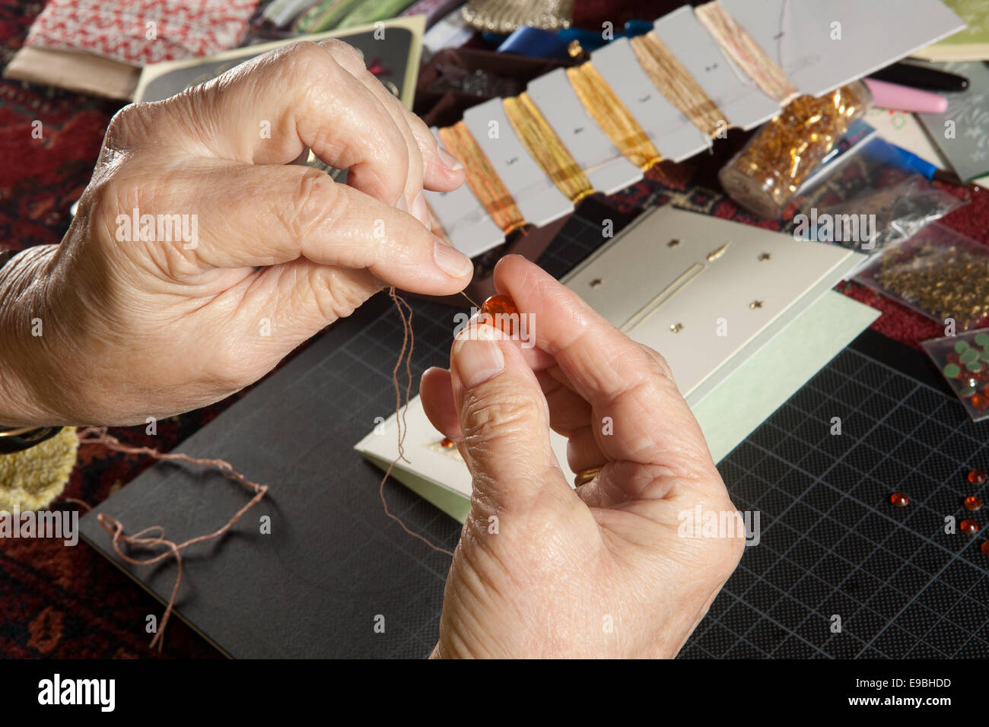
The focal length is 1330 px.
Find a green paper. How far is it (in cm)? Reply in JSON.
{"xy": [737, 385], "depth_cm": 46.0}
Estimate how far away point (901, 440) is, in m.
0.440
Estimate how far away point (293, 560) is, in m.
0.426
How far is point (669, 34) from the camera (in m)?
0.514
